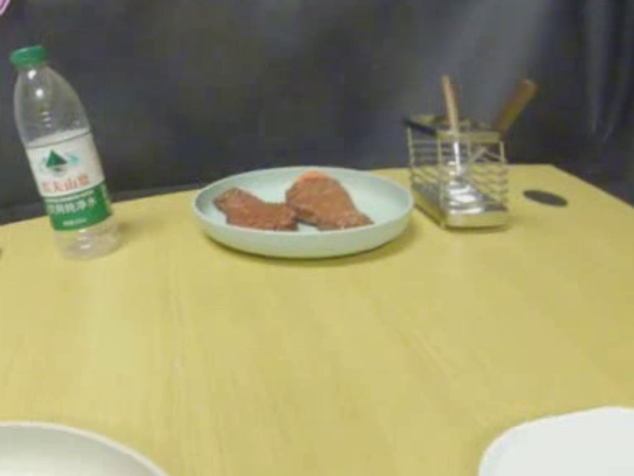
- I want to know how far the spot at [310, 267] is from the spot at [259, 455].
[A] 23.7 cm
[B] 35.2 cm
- A
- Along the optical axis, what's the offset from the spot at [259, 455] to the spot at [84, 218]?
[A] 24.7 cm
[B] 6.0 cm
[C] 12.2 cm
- A
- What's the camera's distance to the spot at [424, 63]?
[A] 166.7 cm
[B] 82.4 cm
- B
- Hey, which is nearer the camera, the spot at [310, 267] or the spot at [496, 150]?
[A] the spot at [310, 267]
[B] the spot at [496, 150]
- A
